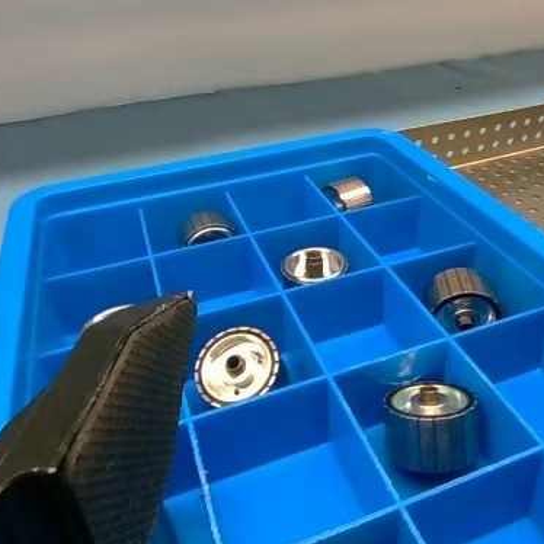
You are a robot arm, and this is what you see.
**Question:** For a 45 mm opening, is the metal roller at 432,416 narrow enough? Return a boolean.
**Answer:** True

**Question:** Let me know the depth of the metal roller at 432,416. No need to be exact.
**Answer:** 197 mm.

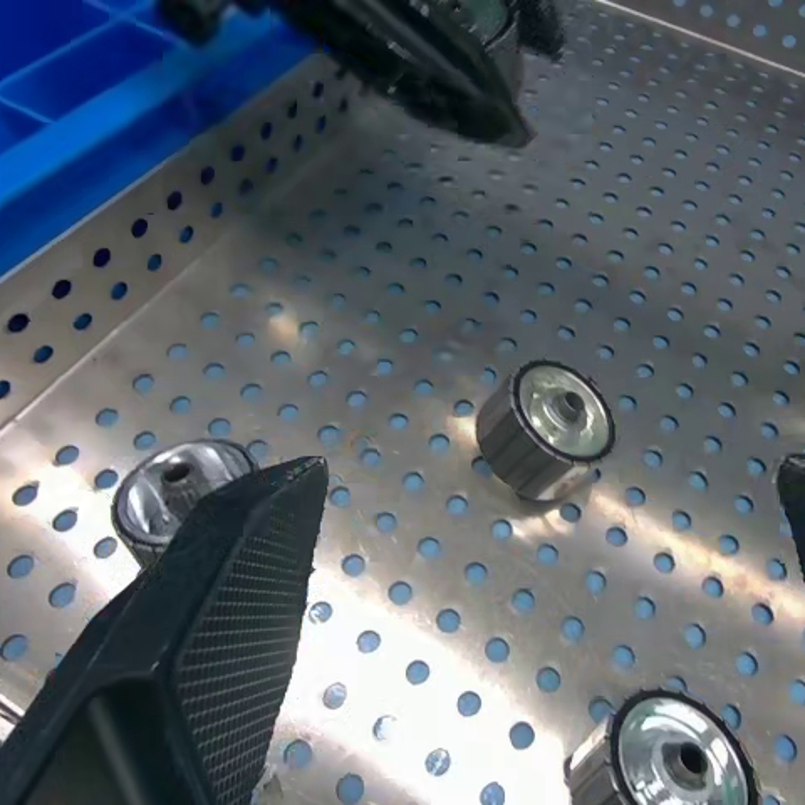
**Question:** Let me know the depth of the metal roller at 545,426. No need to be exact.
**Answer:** 198 mm.

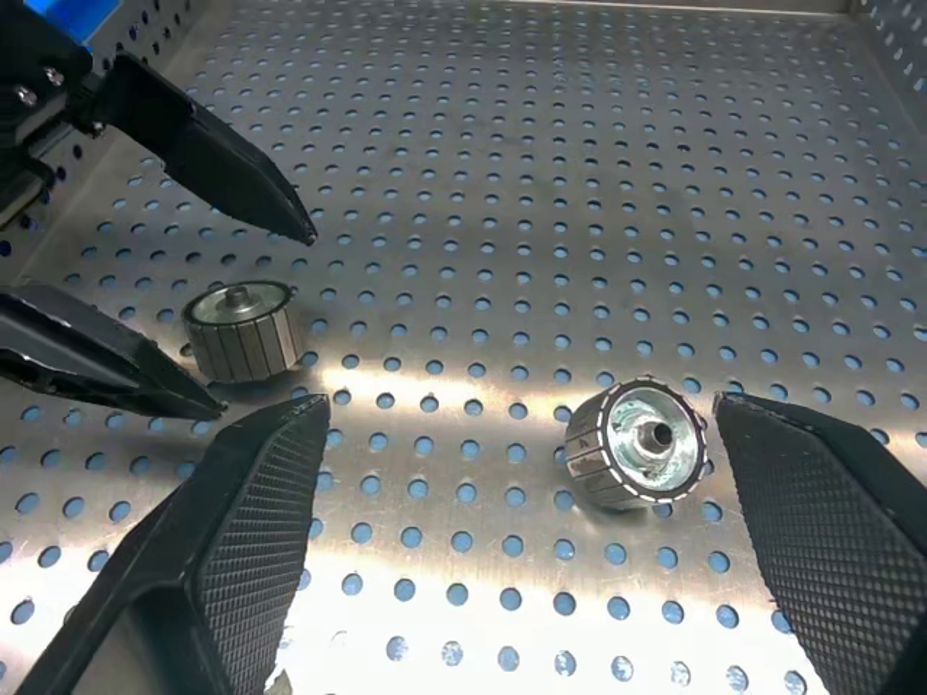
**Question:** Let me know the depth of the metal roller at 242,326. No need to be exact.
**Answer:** 189 mm.

